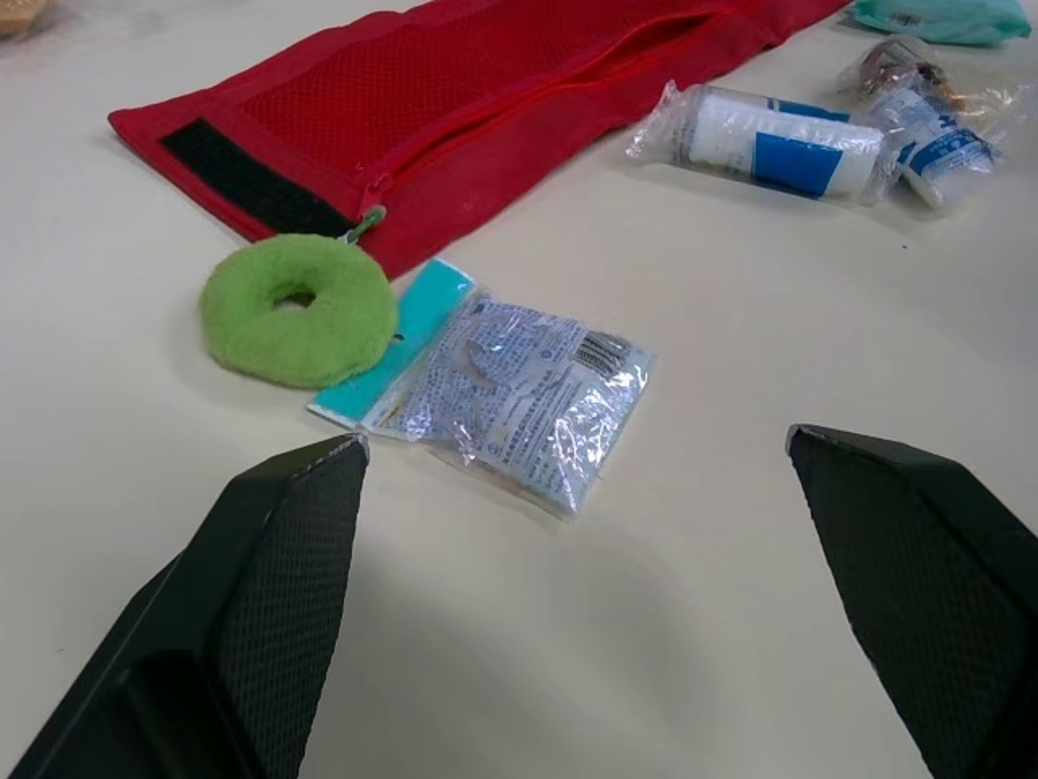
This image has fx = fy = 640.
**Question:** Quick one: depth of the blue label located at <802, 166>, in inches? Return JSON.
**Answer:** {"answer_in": 10.7}

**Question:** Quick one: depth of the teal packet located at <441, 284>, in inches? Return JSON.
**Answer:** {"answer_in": 8.9}

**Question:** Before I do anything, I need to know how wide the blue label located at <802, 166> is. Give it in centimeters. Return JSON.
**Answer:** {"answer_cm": 2.1}

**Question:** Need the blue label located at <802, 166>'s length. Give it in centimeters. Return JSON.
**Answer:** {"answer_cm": 3.3}

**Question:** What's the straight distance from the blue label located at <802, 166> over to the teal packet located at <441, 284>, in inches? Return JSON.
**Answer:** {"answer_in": 6.5}

